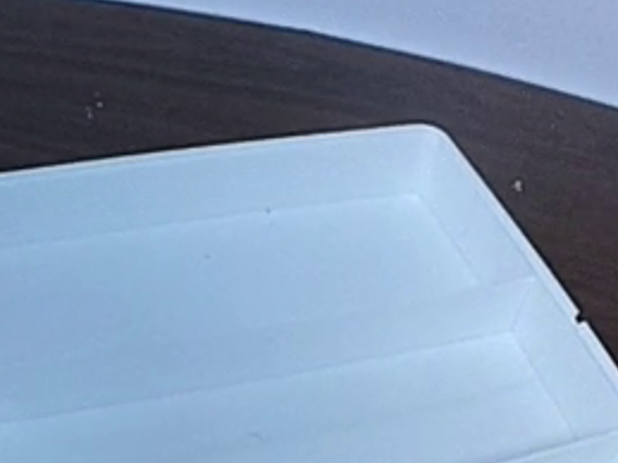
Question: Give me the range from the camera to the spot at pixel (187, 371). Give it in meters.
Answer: 0.311 m

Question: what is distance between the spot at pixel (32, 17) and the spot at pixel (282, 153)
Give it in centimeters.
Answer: 27.9 cm

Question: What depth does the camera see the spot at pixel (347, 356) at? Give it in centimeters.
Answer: 33.0 cm

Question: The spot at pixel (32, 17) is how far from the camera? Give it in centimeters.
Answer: 54.9 cm

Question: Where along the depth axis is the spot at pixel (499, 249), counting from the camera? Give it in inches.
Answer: 14.1 in

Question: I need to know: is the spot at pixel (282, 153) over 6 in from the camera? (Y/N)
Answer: Y

